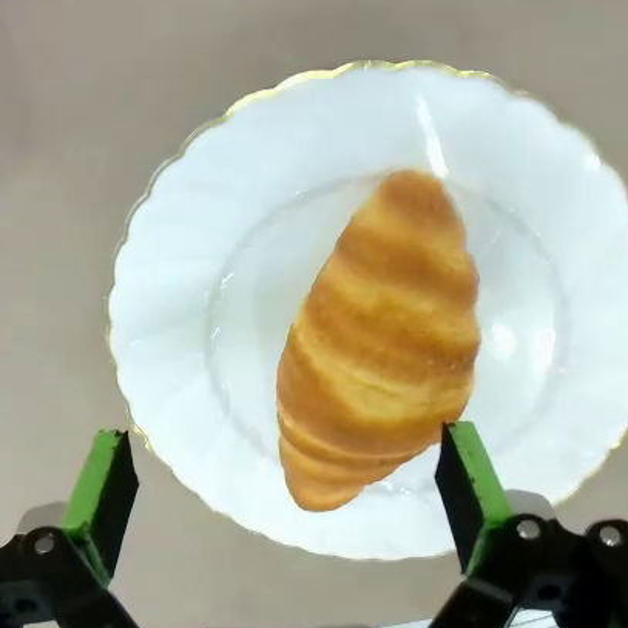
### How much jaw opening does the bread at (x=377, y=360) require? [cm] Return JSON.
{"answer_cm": 6.5}

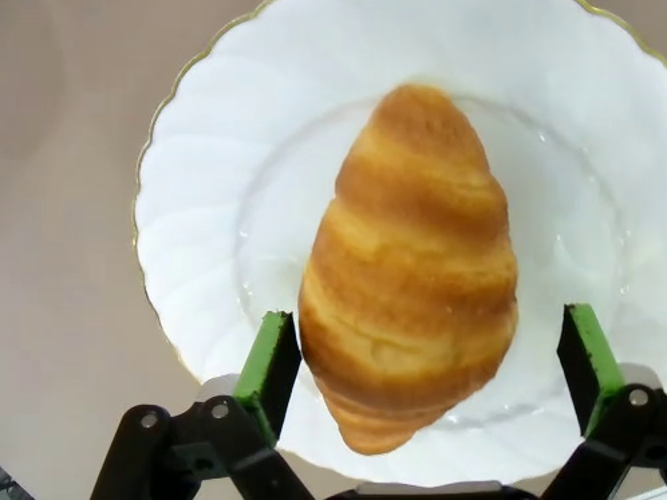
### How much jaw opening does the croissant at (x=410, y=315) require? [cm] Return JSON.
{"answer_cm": 6.2}

